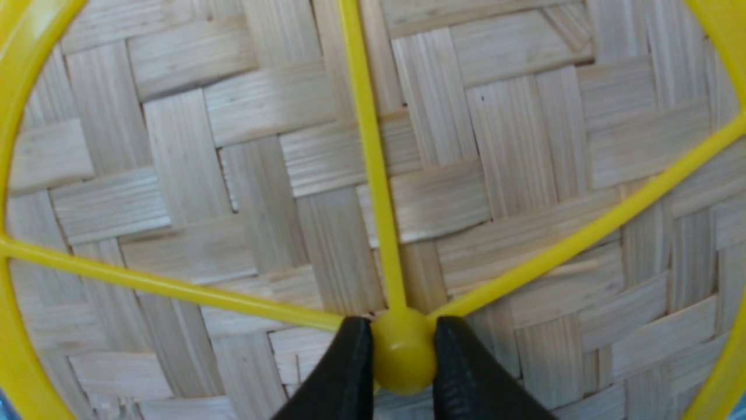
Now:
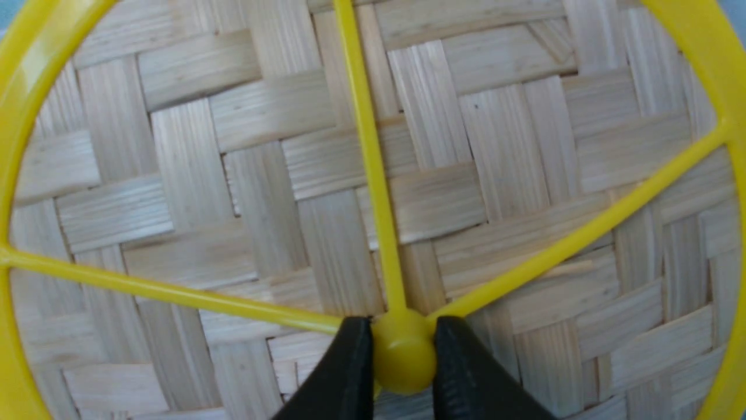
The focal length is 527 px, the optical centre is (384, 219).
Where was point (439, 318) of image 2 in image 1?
on the gripper
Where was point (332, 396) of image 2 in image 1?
on the gripper
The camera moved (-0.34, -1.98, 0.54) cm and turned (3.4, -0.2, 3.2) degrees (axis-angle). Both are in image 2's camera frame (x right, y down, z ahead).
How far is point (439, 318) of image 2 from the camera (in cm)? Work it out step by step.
Same point in image 1: it moves with the camera, so can't triangulate
Depth by eye: about 11.3 cm
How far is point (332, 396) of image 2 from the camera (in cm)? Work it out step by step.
Same point in image 1: it moves with the camera, so can't triangulate
Depth by eye: about 8.2 cm
